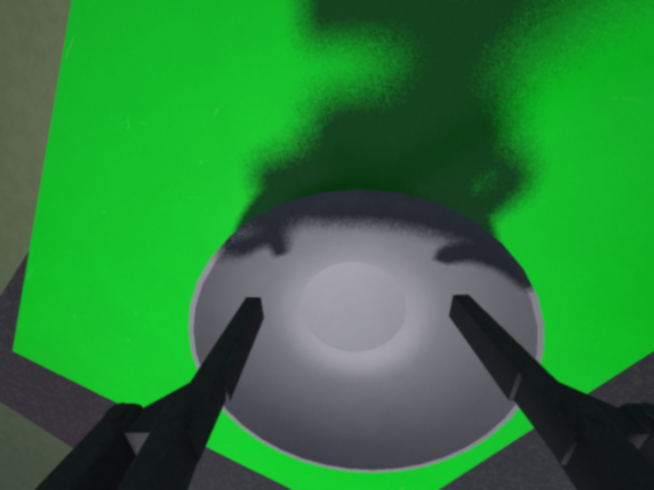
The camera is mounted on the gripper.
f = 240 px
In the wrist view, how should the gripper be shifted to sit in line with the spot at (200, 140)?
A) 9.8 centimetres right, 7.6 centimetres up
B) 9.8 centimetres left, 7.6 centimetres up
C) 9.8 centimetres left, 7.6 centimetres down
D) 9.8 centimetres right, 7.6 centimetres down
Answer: B
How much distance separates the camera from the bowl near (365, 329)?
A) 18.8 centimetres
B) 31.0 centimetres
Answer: A
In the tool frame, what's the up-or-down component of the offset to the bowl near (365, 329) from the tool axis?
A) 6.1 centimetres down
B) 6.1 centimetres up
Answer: A
